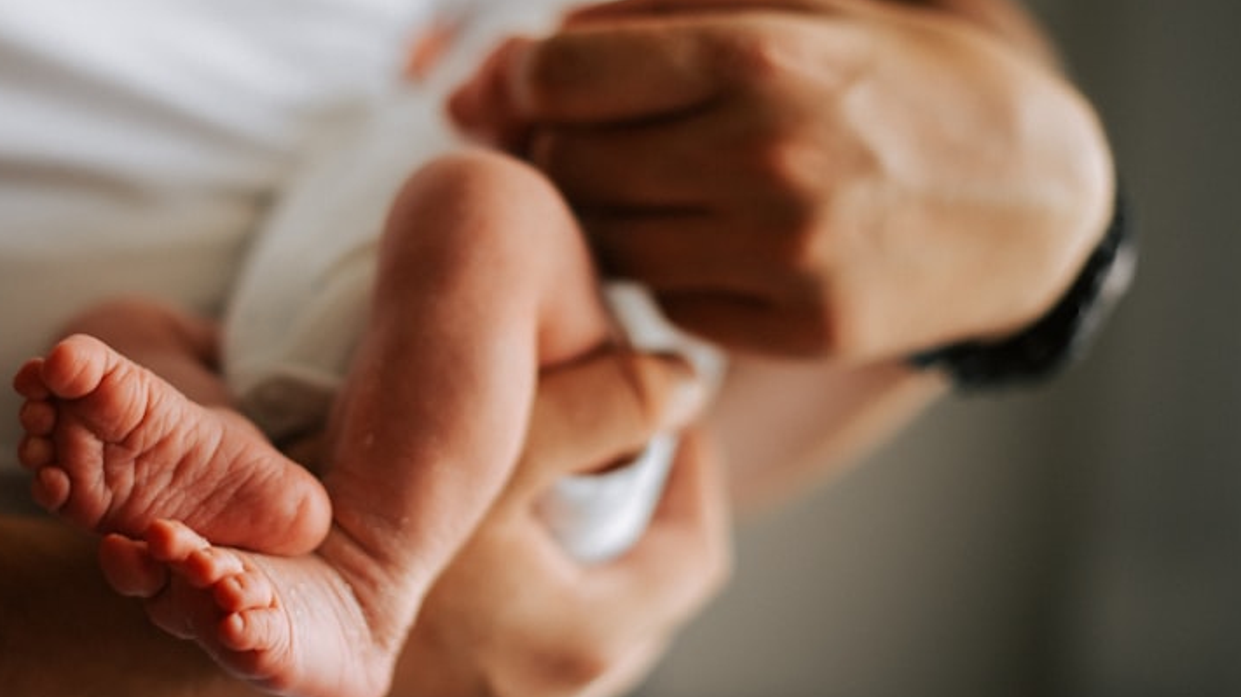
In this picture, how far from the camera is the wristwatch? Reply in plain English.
The wristwatch appears at a camera distance of 41.3 centimetres.
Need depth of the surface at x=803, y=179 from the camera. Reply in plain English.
In this image, the depth of the surface at x=803, y=179 is roughly 34.2 centimetres.
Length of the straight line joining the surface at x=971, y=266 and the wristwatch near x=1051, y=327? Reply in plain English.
distance from the surface at x=971, y=266 to the wristwatch near x=1051, y=327 is roughly 5.3 centimetres
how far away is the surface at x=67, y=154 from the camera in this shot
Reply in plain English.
The range from the camera to the surface at x=67, y=154 is 36.4 centimetres.
